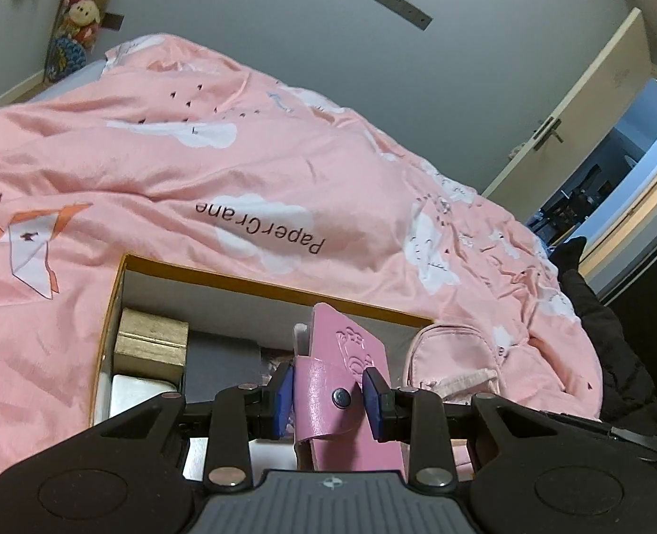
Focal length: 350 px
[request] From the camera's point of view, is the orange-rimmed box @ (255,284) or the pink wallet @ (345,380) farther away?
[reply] The orange-rimmed box.
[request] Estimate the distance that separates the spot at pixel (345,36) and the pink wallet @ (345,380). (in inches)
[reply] Roughly 73.1in.
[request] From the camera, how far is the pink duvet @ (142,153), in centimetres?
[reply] It's 37.4cm away.
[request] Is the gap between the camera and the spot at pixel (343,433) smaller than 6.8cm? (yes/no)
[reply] No.
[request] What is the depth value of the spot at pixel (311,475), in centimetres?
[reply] 5.9cm, roughly.
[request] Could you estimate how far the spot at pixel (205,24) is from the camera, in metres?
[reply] 1.373m or so.
